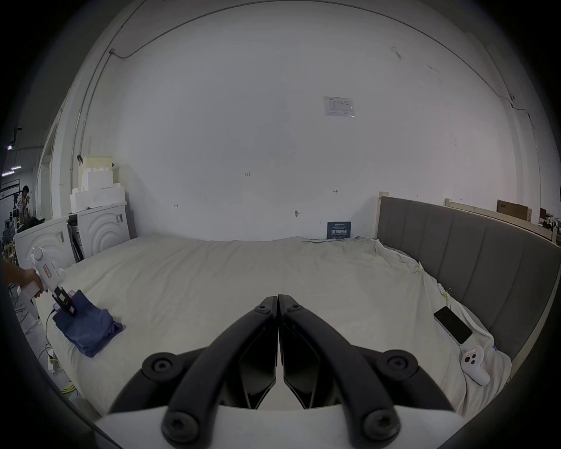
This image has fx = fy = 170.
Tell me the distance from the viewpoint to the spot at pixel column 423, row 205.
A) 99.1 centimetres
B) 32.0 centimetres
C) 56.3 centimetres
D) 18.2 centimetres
C)
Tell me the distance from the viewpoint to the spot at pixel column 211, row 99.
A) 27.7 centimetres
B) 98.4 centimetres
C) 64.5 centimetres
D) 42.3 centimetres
B)
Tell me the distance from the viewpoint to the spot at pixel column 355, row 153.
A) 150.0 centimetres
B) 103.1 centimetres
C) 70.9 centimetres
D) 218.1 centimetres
B)
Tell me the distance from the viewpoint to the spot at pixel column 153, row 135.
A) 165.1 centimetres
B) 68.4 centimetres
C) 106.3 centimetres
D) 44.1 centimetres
C)
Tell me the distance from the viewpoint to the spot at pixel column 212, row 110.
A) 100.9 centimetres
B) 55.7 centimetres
A)
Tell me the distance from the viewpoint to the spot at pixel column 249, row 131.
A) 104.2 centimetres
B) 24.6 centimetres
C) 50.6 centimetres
A)
